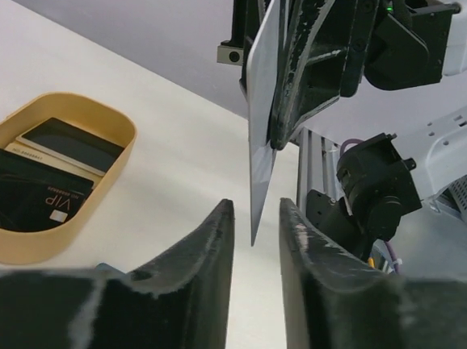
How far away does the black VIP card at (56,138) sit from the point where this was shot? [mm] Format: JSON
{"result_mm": 341}

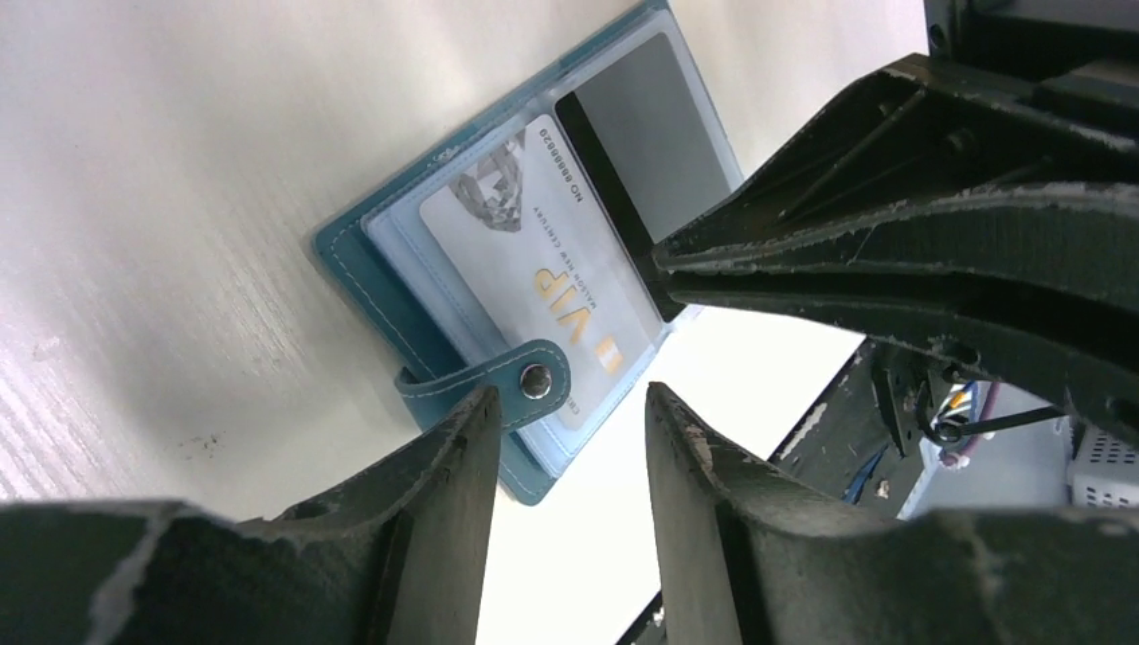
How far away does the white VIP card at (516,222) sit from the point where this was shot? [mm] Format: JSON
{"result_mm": 168}

